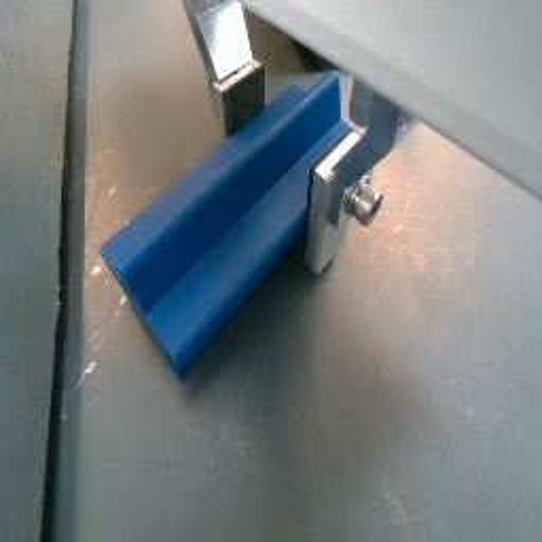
Query: Measured from the camera, is the surface at (312,278) farther than the surface at (253,418)?
Result: yep
Query: Measured from the camera, is the surface at (102,56) farther than the surface at (15,242)?
Result: yep
Query: How far apart are the surface at (15,242) and the surface at (253,418) in real space, point to point? [cm] Round it.
Result: 10 centimeters
Query: Tell me the distance from the viewpoint to the surface at (53,225). [cm] Round it.
Result: 14 centimeters
